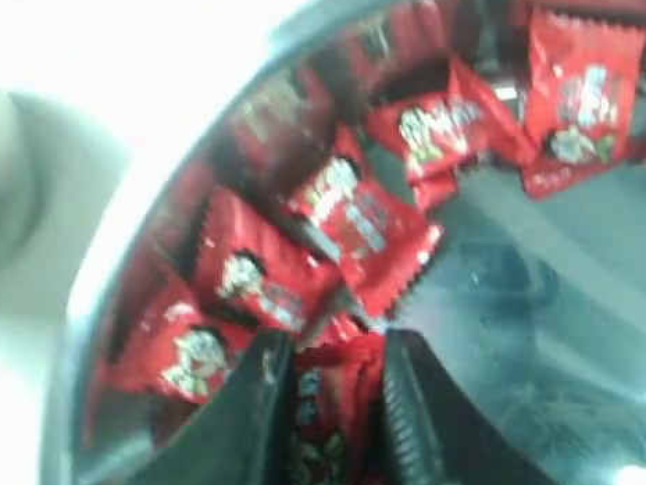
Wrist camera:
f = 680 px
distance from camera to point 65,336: 15.8 cm
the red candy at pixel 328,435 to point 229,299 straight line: 8.6 cm
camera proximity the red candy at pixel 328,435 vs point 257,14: the red candy at pixel 328,435
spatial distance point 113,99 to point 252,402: 14.6 cm
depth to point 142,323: 16.4 cm
